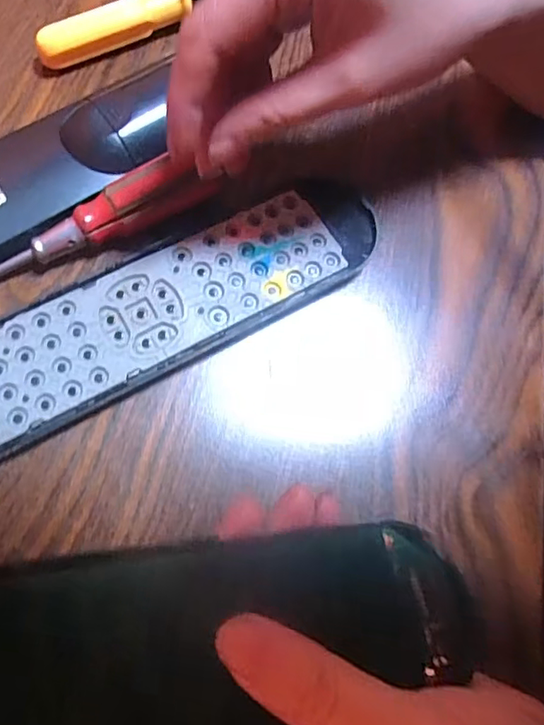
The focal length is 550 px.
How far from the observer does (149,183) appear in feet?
0.687

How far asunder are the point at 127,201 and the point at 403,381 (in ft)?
0.430

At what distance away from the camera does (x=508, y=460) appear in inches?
9.16

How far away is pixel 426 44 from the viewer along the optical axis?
165 mm

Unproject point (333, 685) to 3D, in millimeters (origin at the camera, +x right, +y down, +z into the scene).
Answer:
(12, 74, 152)

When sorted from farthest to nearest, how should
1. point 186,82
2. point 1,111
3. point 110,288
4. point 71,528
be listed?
point 1,111 → point 110,288 → point 71,528 → point 186,82

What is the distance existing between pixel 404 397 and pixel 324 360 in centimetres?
3.3

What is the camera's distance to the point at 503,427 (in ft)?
0.776

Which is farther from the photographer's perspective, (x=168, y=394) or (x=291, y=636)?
(x=168, y=394)

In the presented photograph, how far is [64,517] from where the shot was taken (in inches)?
7.68

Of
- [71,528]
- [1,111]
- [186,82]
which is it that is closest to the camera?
[186,82]

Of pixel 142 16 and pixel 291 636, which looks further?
pixel 142 16

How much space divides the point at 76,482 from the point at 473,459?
5.73 inches

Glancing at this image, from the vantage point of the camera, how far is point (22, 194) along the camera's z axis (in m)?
0.209

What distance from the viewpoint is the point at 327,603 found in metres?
0.188

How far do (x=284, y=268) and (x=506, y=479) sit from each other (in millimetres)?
111

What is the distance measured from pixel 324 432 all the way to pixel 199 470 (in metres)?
0.050

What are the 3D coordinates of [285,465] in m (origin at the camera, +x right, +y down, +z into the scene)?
(0.003, 0.035, 0.218)

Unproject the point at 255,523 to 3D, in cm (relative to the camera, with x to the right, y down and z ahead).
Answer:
(-0.7, 4.5, 17.5)

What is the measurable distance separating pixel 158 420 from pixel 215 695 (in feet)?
0.288

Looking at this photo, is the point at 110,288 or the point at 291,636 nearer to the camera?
the point at 291,636

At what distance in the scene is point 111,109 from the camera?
221mm

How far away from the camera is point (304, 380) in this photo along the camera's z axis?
0.230 metres
